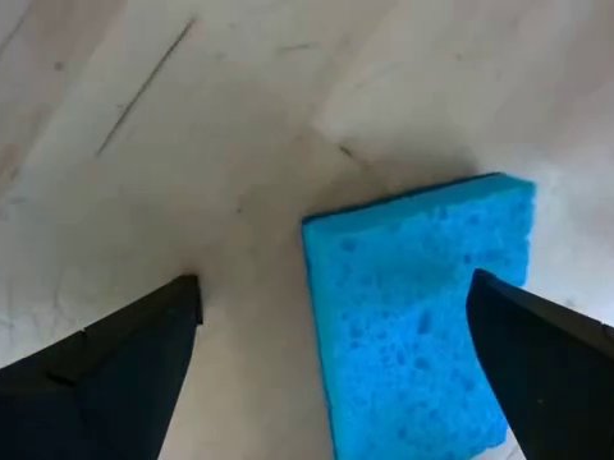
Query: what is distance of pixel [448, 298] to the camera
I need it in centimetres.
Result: roughly 11.6 cm
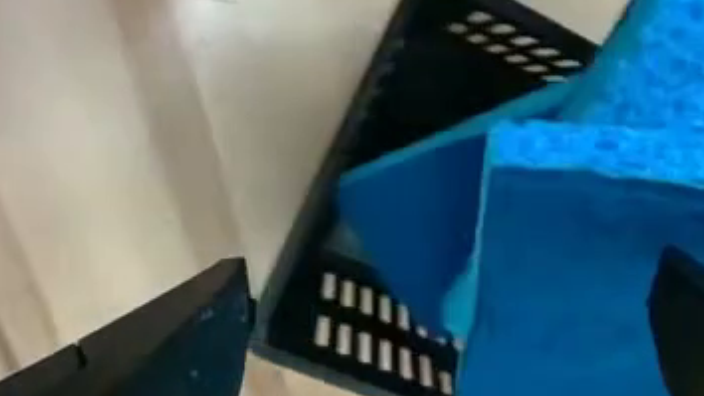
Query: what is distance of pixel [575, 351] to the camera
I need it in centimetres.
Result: roughly 12.0 cm
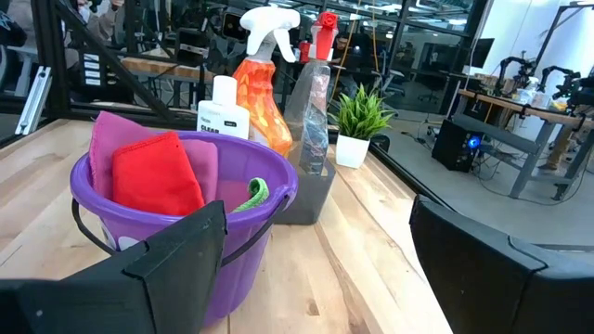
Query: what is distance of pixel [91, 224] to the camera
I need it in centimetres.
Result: roughly 35.6 cm
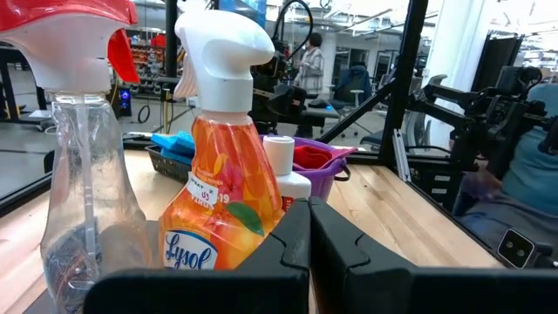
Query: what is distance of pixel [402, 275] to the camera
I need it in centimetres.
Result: roughly 3.9 cm
